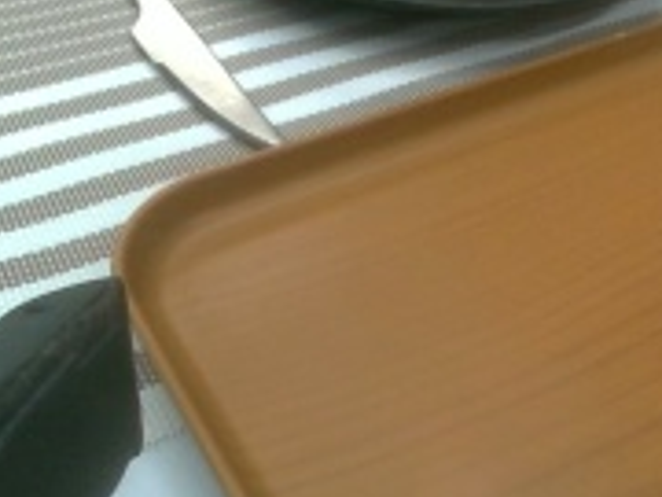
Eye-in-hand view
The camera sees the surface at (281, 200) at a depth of 22.5 cm.
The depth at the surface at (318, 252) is 21.1 cm.
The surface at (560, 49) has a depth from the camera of 28.9 cm.
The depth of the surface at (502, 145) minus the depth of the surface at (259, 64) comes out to -4.1 cm.
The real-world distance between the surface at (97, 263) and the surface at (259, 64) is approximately 10.4 cm.
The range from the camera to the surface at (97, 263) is 21.5 cm.
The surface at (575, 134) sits 24.8 cm from the camera.
